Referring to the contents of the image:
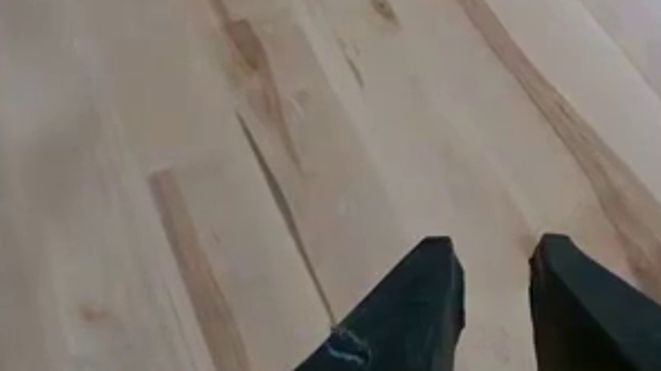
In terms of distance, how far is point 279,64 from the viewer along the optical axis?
33.5cm

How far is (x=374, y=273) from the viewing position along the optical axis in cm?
28.3

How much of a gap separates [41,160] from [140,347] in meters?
0.094

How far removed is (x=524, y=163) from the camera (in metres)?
0.303

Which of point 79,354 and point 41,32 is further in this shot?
point 41,32

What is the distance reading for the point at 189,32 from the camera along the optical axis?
1.137 ft

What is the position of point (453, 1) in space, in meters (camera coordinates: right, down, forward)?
(0.061, -0.090, 0.350)

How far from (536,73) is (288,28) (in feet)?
0.384

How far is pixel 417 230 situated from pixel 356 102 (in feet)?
0.221

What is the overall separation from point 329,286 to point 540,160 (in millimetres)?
104

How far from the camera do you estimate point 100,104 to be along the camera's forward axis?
0.329 meters

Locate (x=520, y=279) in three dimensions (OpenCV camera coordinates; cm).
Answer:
(7.4, 3.7, 27.8)

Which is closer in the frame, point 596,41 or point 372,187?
point 372,187

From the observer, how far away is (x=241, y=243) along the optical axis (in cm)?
29.3

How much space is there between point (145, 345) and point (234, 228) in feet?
0.176

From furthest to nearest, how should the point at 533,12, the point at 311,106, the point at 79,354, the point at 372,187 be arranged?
the point at 533,12 → the point at 311,106 → the point at 372,187 → the point at 79,354

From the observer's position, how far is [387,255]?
0.287m

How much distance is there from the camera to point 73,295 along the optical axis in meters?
0.286

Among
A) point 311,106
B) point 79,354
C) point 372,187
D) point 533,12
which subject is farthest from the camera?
point 533,12

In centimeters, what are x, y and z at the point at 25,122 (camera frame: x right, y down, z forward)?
(-12.6, -2.7, 32.6)

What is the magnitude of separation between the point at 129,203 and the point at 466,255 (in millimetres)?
135

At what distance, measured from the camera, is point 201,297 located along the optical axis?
0.927 ft
